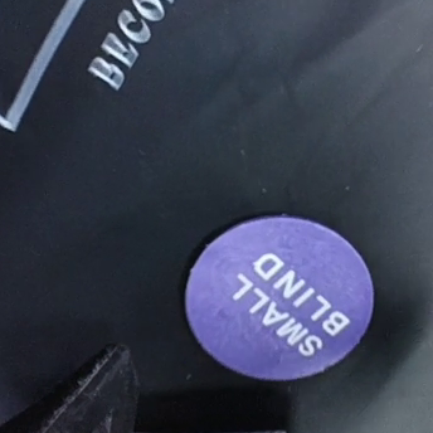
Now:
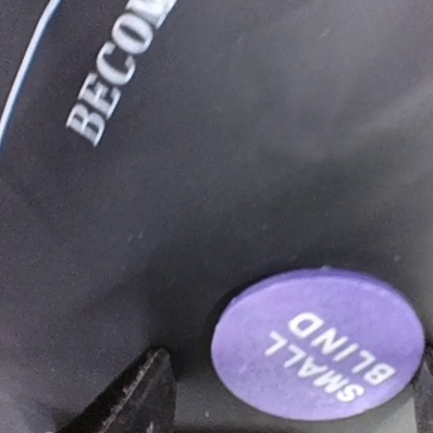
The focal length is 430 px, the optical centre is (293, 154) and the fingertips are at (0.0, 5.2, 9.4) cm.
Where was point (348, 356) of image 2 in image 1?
[306, 302]
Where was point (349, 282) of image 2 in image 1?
[304, 222]
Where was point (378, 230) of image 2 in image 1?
[327, 171]
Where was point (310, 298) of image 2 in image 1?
[272, 238]
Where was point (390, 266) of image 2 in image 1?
[339, 205]
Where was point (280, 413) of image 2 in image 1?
[247, 371]
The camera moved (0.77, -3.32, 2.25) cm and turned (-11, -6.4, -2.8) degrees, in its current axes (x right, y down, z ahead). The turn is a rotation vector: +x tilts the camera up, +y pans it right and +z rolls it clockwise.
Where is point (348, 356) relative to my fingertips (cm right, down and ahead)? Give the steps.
Same point in image 1: (306, 302)
Lens distortion: too large to triangulate
Depth ≈ 8.5 cm
Right of the camera ≈ 1.2 cm
Down from the camera ≈ 4.4 cm
Offset = (right, down, depth) - fingertips = (1.2, 4.4, 8.5) - (0.0, 5.2, 9.4) = (1.2, -0.8, -0.9) cm
Between the fingers? maybe
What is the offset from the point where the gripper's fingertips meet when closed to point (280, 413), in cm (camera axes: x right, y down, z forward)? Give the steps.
Same point in image 1: (247, 371)
Lens distortion: too large to triangulate
Depth ≈ 9.2 cm
Right of the camera ≈ -0.3 cm
Down from the camera ≈ 6.4 cm
Offset = (right, down, depth) - fingertips = (-0.3, 6.4, 9.2) - (0.0, 5.2, 9.4) = (-0.3, 1.2, -0.2) cm
Between the fingers? maybe
